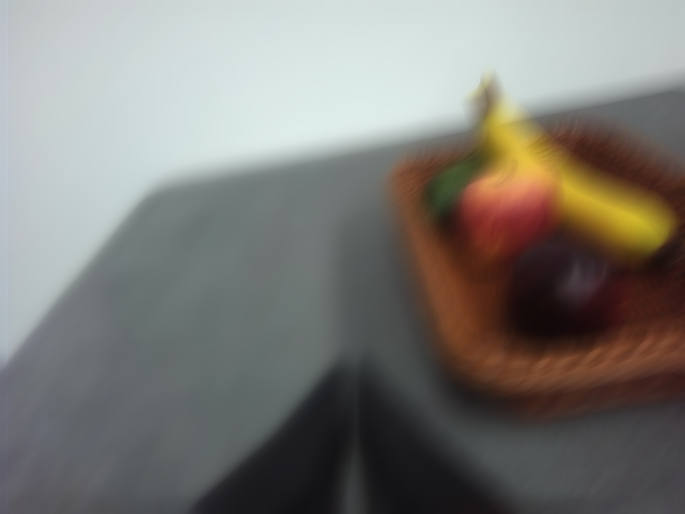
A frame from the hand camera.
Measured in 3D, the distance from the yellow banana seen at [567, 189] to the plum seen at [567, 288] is 6 in.
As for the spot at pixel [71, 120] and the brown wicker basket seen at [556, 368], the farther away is the spot at pixel [71, 120].
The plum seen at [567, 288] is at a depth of 10 in.
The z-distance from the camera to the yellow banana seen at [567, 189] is 14 in.
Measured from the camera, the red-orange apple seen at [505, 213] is 13 in away.
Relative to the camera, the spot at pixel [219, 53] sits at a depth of 26 in.
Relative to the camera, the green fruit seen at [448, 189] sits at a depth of 15 in.
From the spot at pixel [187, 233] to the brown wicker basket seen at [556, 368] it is 17 in.
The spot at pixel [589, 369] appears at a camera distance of 8 in.
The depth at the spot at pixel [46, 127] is 27 in.
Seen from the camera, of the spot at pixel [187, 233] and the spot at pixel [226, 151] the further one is the spot at pixel [226, 151].
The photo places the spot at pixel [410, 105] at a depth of 28 in.
